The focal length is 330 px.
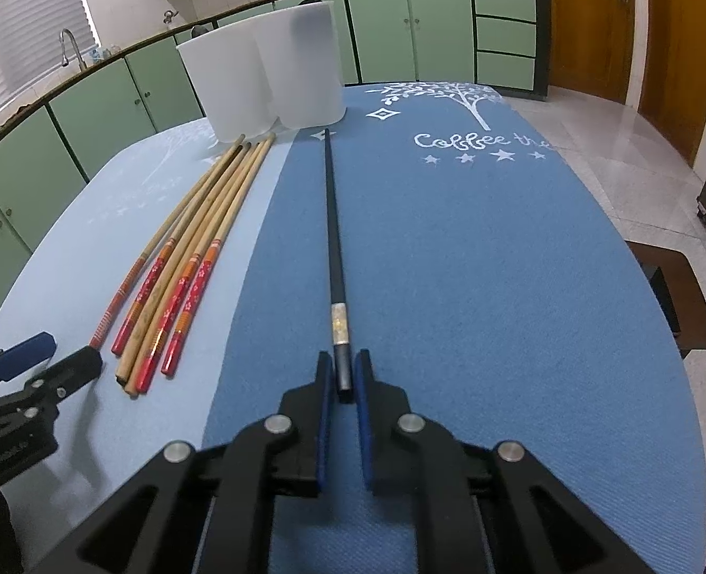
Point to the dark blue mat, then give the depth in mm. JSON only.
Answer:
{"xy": [474, 281], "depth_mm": 146}

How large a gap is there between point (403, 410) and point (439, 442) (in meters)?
0.019

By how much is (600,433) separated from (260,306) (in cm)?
16.4

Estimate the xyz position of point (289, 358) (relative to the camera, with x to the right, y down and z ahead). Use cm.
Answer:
(-2.7, 3.1, 13.5)

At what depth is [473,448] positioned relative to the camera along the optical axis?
0.072m

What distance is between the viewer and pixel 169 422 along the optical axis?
11.9 cm

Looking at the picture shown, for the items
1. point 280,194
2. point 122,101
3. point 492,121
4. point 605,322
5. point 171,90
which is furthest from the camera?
point 171,90

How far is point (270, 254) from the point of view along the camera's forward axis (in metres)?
0.177

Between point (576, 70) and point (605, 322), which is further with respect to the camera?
point (576, 70)

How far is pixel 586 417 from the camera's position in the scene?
96 millimetres

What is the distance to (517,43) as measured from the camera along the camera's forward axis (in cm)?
130.3

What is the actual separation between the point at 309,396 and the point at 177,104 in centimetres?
203.8

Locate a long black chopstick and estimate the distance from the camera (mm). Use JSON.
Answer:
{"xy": [331, 234], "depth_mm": 176}

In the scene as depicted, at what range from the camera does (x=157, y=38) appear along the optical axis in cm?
115.7

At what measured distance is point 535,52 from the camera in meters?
1.303

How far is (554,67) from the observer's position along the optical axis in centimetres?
168.3

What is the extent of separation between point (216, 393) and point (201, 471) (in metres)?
0.068

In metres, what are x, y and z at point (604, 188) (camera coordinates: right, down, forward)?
(1.014, -0.389, 0.965)

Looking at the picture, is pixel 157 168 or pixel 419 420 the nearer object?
pixel 419 420
